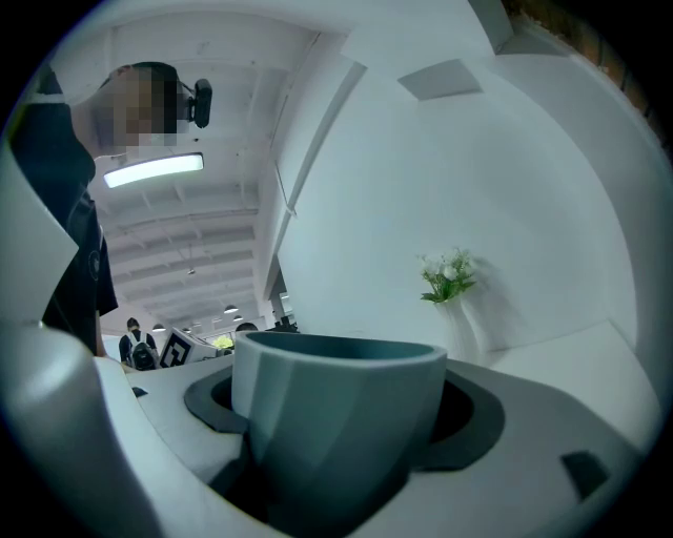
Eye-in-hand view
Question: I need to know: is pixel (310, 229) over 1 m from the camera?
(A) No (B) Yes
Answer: (B) Yes

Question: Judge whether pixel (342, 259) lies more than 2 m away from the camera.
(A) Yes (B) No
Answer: (B) No

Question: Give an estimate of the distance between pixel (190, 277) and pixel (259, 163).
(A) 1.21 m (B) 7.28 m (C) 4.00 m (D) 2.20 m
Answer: (C) 4.00 m

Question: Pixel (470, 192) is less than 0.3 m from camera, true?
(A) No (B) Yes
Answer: (A) No

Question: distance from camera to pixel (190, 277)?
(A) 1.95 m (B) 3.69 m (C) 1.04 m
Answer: (B) 3.69 m

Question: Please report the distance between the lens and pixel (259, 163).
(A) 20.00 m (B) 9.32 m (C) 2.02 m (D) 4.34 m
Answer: (C) 2.02 m

